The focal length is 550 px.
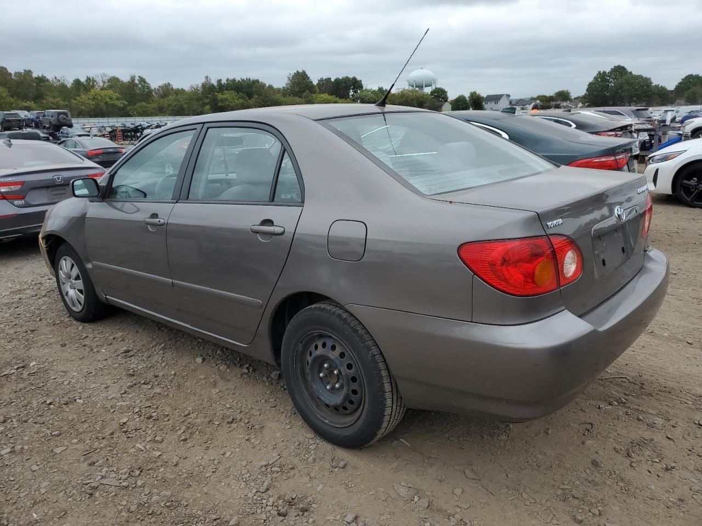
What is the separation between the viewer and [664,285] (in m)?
2.78

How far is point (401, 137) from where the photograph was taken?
9.59ft

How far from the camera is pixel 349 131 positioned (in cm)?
282

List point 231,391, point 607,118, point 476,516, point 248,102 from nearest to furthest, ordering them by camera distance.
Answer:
point 476,516 → point 231,391 → point 607,118 → point 248,102

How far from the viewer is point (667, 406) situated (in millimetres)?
2947

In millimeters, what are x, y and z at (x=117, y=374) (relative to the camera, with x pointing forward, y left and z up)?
(3662, 1551, -740)

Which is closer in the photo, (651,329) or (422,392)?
(422,392)

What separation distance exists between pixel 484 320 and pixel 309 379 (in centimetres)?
106

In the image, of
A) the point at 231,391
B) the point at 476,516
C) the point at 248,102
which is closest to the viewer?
the point at 476,516

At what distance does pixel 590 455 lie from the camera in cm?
260

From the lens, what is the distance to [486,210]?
7.11 ft

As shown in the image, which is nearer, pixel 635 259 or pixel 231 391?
pixel 635 259

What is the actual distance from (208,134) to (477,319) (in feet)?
6.74

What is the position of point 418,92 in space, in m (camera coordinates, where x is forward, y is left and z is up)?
(70.19, -8.54, 21.65)

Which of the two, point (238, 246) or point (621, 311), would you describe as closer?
point (621, 311)

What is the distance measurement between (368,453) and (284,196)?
4.41 feet

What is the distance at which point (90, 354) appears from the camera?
399 centimetres

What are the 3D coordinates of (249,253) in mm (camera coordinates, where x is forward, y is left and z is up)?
(2838, 520, 47)

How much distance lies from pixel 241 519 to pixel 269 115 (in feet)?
6.61

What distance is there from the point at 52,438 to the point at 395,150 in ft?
7.78

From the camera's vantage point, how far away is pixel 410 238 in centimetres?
222

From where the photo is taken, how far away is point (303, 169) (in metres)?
2.72

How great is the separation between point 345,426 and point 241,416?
28.9 inches
